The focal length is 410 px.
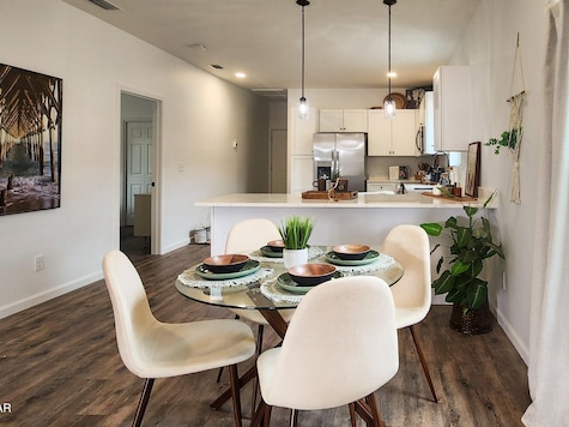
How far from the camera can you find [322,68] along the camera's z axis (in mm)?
5876

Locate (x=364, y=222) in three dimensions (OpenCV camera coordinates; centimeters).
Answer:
(69, 8, 349)

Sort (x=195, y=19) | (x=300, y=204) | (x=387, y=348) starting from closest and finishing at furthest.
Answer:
1. (x=387, y=348)
2. (x=300, y=204)
3. (x=195, y=19)

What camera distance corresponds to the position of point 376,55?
5.12 metres

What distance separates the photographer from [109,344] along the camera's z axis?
2.85 meters

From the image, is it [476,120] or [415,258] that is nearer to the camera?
[415,258]

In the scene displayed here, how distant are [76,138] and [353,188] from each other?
4029mm

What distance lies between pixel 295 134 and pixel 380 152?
57.6 inches

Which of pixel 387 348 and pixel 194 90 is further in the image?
pixel 194 90

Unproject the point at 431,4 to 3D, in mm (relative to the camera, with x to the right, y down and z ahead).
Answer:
(1307, -1851, 3545)

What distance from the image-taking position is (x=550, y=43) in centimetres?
174

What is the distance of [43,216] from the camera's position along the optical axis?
3.80m

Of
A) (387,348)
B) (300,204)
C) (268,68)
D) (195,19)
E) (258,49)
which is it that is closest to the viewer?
(387,348)

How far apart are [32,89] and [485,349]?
396cm

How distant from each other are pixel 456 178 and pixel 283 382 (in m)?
4.39

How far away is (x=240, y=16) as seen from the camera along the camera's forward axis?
4057mm

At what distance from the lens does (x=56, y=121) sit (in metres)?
3.85

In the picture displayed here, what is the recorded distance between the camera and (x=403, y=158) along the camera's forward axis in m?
7.09

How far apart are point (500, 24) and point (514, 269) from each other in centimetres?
179

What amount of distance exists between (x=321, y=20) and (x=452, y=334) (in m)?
3.11

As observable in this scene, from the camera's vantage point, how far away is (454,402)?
1952 millimetres

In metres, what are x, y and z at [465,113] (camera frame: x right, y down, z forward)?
(1.69, -0.93, 3.70)

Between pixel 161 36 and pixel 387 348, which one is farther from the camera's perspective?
pixel 161 36
